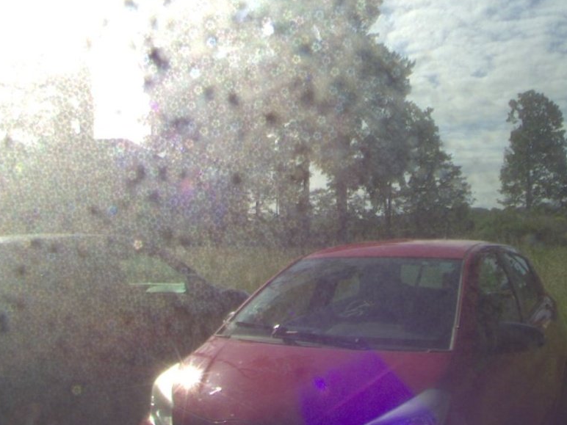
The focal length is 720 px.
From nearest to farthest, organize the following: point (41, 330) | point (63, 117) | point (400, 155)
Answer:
point (41, 330)
point (400, 155)
point (63, 117)

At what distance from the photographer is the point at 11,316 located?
4223 mm

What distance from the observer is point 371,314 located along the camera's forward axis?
16.9 ft

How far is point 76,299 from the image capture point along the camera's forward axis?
15.5 feet

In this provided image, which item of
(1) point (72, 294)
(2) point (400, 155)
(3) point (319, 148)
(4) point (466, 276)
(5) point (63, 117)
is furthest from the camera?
(5) point (63, 117)

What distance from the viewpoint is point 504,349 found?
368 centimetres

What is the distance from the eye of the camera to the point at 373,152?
161 ft

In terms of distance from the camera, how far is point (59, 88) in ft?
219

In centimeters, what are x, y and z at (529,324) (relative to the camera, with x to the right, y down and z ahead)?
(148, 66, 445)

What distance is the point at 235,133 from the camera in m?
65.5

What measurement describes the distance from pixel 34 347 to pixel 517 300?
9.57ft

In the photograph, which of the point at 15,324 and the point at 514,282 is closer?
the point at 15,324

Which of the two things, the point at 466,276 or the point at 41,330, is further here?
the point at 41,330

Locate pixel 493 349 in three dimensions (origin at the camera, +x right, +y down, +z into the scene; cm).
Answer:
(105, 66, 368)

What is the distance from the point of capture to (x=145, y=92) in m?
49.7

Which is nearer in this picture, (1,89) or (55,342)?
(55,342)

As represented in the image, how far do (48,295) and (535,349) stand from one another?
3007mm

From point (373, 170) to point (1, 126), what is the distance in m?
39.1

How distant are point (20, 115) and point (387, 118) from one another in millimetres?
40189

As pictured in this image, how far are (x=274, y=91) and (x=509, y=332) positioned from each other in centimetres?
4663

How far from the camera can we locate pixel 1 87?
228 feet

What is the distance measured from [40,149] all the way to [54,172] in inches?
365

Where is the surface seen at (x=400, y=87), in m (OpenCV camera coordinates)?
(7.54, -7.77, 47.82)
